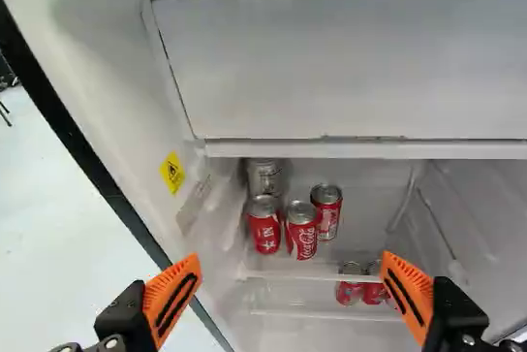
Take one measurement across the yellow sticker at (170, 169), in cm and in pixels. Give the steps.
Real size ≈ 3.1 cm
Edge pixels: (165, 158), (179, 186)
Size in pixels = √((179 - 165)² + (186 - 158)²) = 31 px
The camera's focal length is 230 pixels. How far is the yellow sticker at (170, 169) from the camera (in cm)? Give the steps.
Distance = focal length · real size / size in pixels = 230 · 3.1 / 31 = 23.0 cm
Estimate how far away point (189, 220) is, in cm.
25.3
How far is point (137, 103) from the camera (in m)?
0.173
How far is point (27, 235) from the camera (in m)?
1.011
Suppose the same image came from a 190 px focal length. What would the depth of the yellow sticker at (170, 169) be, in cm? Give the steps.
Distance = focal length · real size / size in pixels = 190 · 3.1 / 31 = 19.0 cm
